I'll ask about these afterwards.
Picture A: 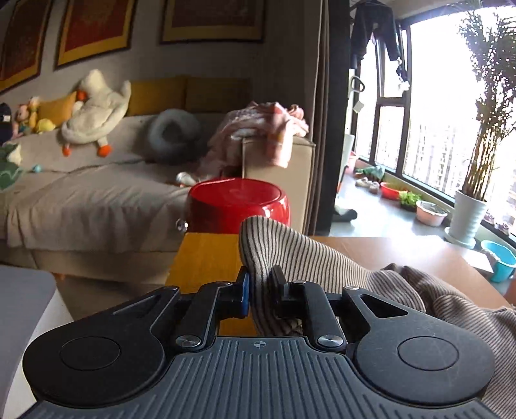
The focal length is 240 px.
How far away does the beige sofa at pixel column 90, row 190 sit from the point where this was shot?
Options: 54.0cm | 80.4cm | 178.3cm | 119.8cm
80.4cm
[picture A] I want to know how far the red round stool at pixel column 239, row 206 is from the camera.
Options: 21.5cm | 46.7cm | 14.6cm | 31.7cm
46.7cm
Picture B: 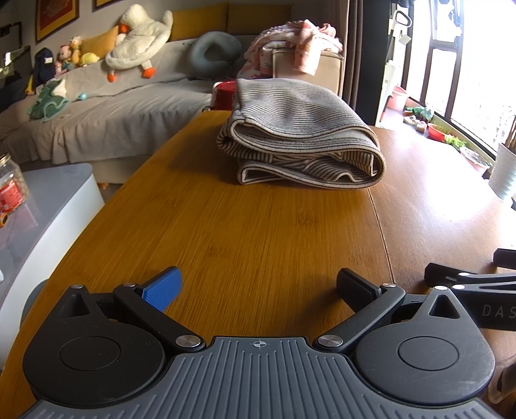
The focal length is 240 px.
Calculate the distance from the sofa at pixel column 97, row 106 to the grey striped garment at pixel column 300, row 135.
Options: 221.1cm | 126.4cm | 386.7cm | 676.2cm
126.4cm
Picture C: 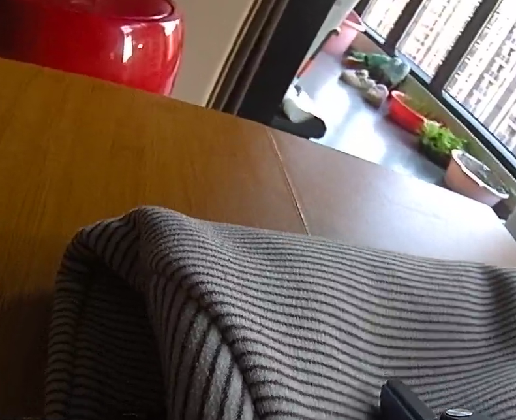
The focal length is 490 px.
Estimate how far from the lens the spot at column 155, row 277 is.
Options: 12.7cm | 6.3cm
12.7cm
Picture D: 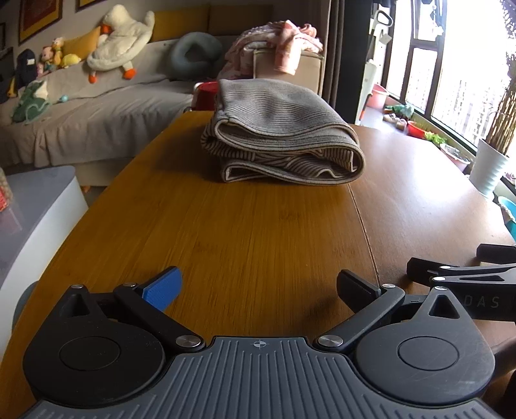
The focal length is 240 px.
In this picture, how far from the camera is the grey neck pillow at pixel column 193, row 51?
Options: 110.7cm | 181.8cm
110.7cm
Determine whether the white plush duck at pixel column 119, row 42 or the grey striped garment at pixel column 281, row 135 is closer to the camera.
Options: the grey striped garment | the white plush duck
the grey striped garment
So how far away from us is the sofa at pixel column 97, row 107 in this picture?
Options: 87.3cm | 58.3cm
87.3cm
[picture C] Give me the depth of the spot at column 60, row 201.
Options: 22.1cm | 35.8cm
22.1cm
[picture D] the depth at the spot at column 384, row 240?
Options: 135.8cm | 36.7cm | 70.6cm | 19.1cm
19.1cm
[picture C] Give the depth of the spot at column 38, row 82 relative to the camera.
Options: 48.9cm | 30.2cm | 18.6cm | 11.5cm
30.2cm
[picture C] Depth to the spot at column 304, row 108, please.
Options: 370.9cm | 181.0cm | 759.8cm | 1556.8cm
181.0cm
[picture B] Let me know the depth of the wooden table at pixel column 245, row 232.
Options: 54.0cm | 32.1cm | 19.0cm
19.0cm
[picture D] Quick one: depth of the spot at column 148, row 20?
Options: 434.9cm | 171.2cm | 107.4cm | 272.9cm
107.4cm
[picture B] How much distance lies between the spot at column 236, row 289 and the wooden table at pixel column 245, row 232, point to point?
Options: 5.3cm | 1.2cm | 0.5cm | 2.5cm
5.3cm
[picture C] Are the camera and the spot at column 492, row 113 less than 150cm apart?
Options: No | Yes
No
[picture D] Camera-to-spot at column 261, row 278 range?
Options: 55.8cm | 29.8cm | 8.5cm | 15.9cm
15.9cm
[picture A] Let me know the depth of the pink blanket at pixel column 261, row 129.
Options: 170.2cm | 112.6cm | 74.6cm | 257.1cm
74.6cm
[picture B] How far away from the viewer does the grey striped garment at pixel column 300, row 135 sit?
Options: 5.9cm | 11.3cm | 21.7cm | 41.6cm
21.7cm
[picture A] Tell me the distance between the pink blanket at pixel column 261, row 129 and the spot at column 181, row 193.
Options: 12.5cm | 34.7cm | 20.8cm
34.7cm
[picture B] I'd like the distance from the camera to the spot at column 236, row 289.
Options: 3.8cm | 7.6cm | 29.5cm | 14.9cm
14.9cm
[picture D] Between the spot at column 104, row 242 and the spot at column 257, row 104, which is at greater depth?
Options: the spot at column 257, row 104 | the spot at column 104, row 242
the spot at column 257, row 104
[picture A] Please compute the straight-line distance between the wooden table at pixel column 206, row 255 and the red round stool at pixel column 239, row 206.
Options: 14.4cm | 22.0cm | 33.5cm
14.4cm
